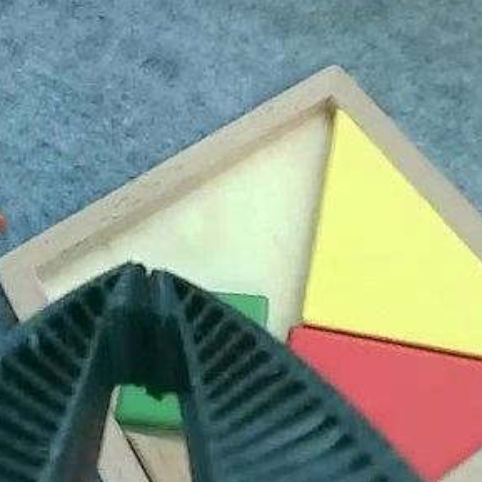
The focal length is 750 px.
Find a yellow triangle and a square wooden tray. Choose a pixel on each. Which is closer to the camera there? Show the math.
Yellow triangle: pixel (402, 262), depth: about 20.4 cm
Square wooden tray: pixel (174, 180), depth: about 22.7 cm
Comparison: 20.4 < 22.7
Closer: yellow triangle
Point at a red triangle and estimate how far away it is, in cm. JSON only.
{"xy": [414, 399], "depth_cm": 18.6}
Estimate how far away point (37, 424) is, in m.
0.090
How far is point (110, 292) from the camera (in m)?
0.116
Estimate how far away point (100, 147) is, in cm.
24.2
